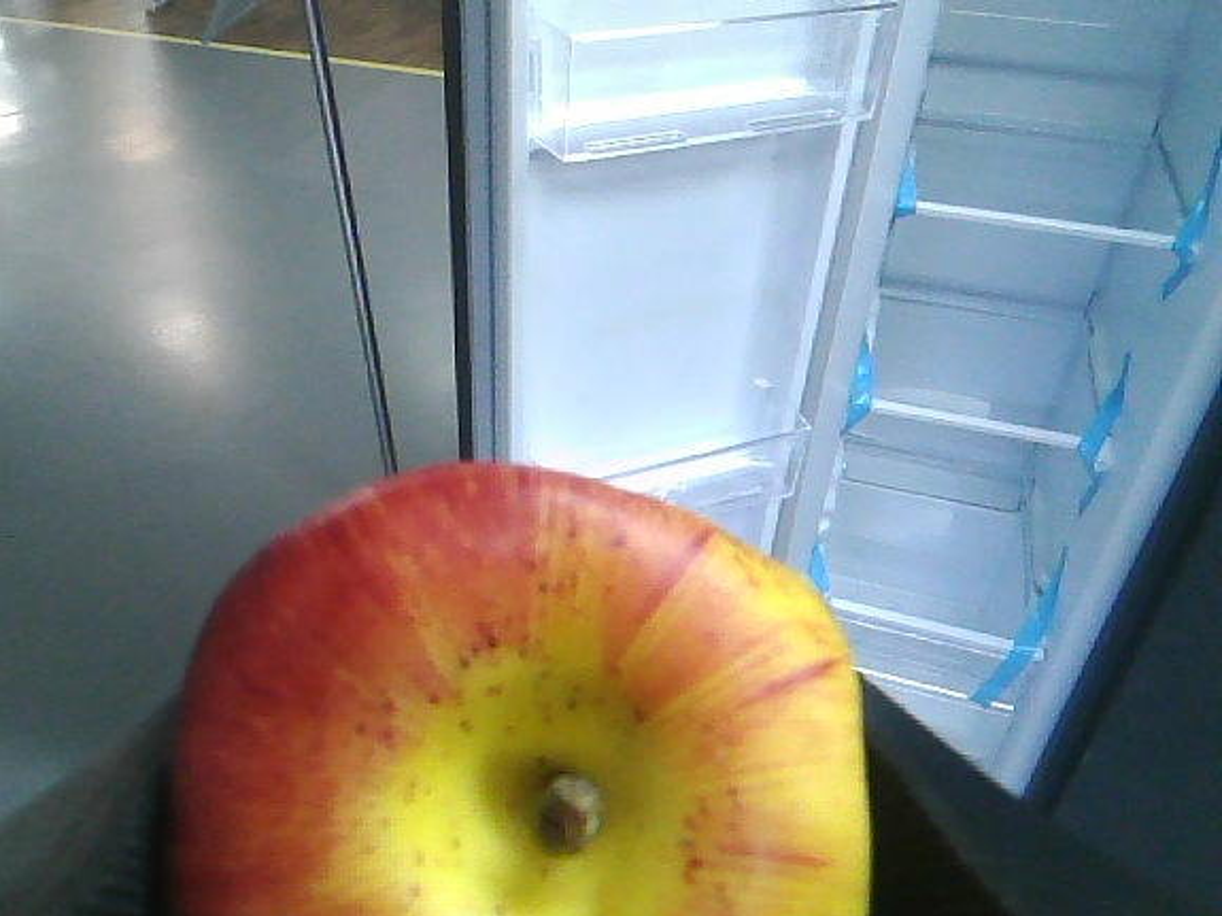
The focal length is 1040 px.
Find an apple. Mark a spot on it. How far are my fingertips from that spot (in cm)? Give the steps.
Where the fingertips would meet: pixel (543, 737), depth ~ 12.0 cm
Apple: pixel (523, 744), depth ~ 9.0 cm
Ahead = object depth - fingertip depth = 9.0 - 12.0 = -3.0 cm
Right of the fingertips ~ -0.2 cm
Down from the fingertips ~ -0.7 cm
Total distance = sqrt(ahead**2 + right**2 + down**2) = sqrt((-3.0)**2 + (-0.2)**2 + (-0.7)**2) = 3.1 cm
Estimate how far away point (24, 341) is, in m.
2.63
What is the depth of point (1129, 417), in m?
1.18
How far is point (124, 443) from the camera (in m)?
2.29
